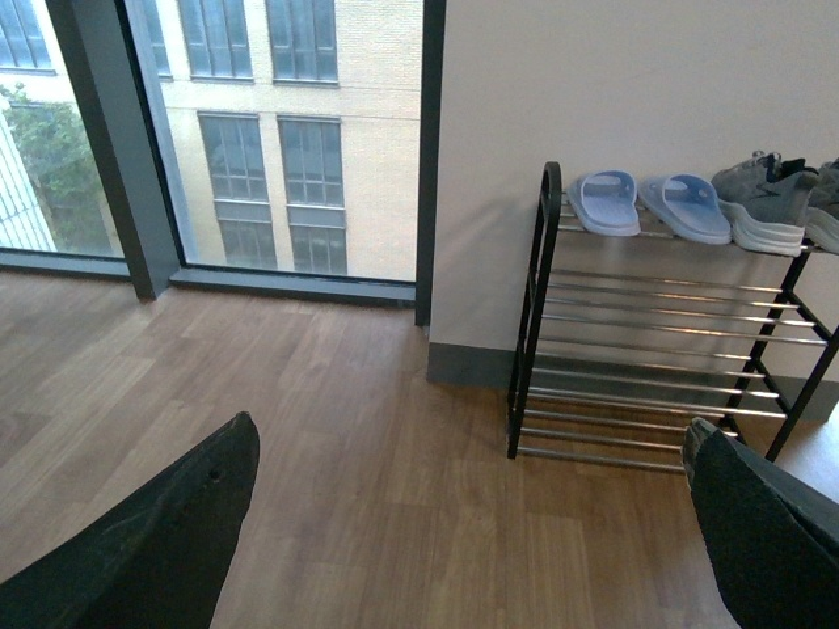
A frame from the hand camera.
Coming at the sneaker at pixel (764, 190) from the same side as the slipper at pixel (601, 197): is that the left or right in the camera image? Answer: left
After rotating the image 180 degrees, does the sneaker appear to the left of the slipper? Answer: yes
